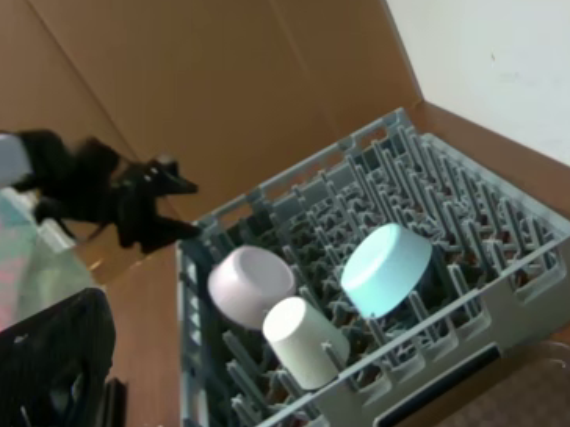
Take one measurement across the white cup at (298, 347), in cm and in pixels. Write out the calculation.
Actual size ≈ 6.6 cm
Edges: (282, 364), (327, 319)
Size in the image = √((327 - 282)² + (364 - 319)²) = 64 px
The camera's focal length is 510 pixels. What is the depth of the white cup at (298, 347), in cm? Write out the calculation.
Depth = focal length · actual size / size in the image = 510 · 6.6 / 64 = 52.6 cm
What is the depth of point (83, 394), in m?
0.089
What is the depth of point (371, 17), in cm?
107.9
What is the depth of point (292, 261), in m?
0.822
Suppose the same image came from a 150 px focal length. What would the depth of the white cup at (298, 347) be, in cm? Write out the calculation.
Depth = focal length · actual size / size in the image = 150 · 6.6 / 64 = 15.5 cm
